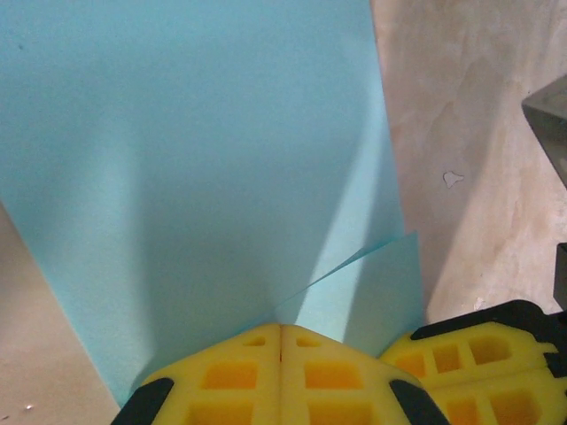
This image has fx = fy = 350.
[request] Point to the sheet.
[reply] <195, 159>
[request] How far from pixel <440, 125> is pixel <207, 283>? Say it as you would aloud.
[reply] eleven centimetres
